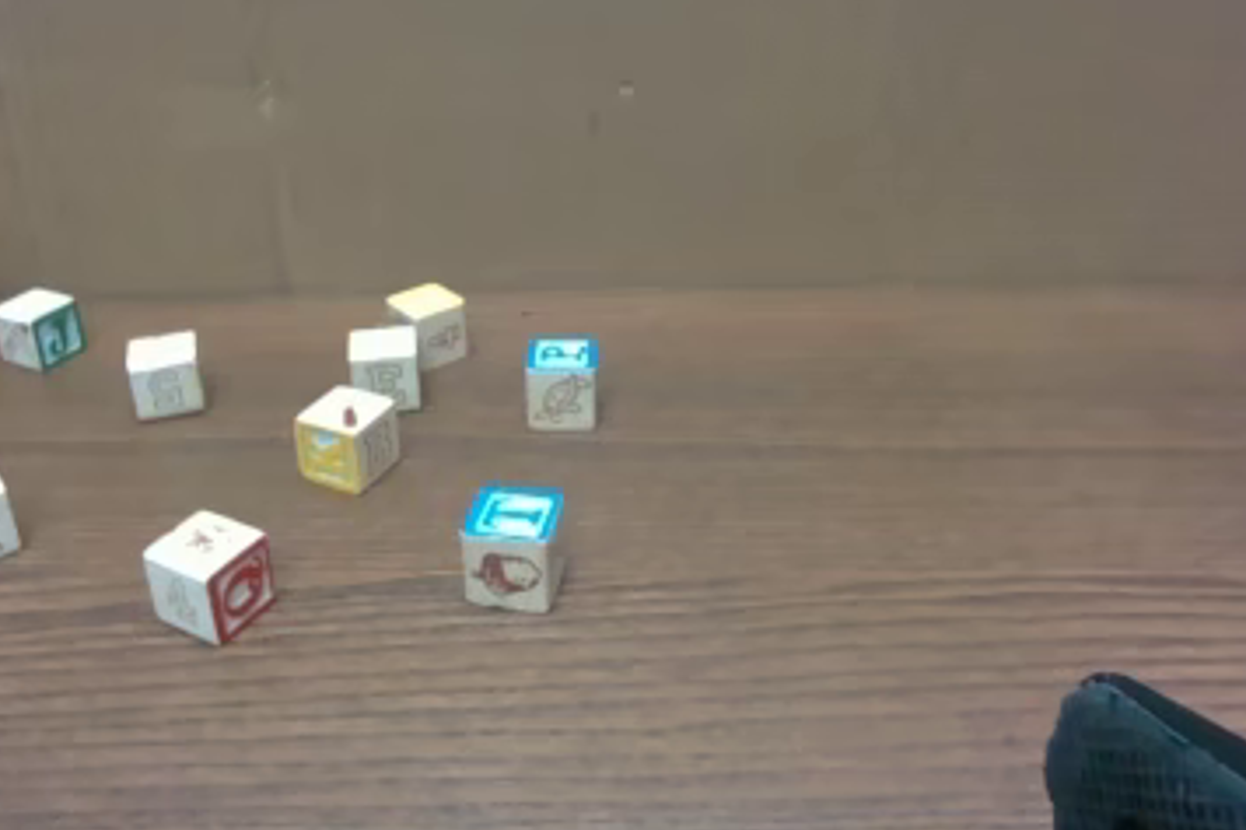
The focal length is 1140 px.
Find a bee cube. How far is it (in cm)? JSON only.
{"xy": [509, 534], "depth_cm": 38.4}
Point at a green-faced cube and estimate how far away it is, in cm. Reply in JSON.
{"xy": [36, 320], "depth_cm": 56.7}
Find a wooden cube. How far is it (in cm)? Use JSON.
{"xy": [208, 565], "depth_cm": 37.7}
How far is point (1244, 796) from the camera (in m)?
0.073
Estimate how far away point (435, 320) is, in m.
0.548
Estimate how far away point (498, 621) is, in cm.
38.8
